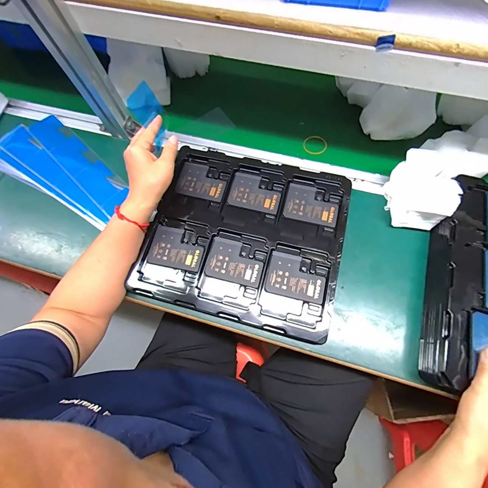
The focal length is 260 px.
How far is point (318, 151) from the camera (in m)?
0.513
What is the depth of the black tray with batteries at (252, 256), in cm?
43.9
